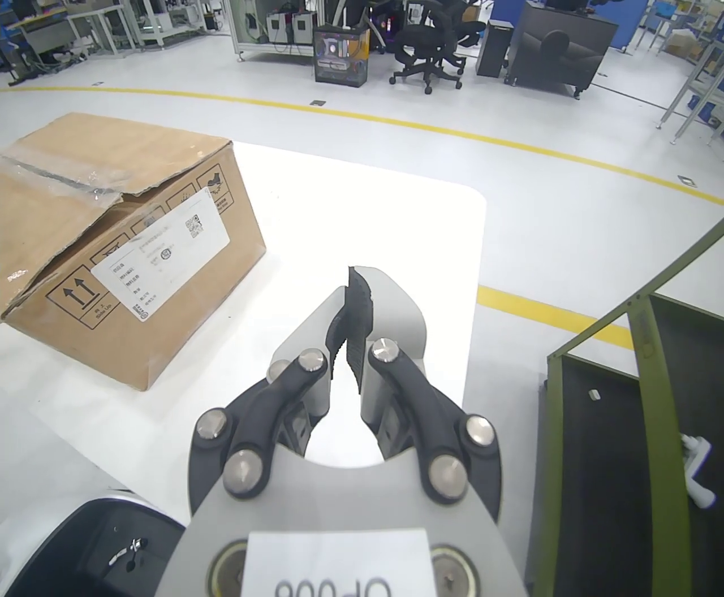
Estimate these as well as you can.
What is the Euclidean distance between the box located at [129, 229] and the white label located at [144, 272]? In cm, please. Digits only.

4

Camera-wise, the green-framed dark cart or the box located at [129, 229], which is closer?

box

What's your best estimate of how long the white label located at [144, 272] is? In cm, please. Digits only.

13

